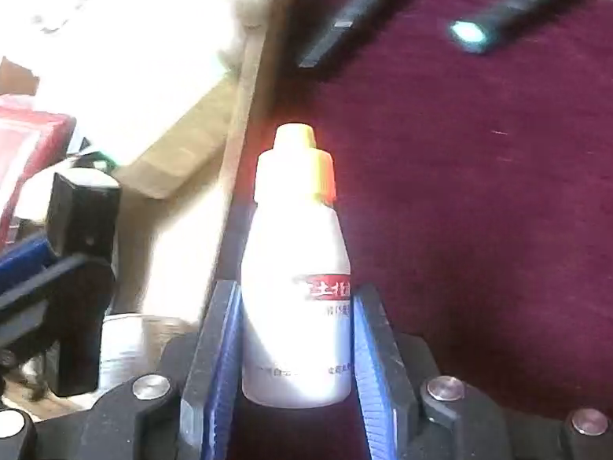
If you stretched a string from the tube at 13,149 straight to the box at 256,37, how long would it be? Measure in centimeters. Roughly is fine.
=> 16cm
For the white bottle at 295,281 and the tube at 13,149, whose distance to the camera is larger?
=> the tube
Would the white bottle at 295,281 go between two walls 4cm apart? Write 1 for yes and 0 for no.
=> 1
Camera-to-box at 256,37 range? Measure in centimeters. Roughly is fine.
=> 22cm
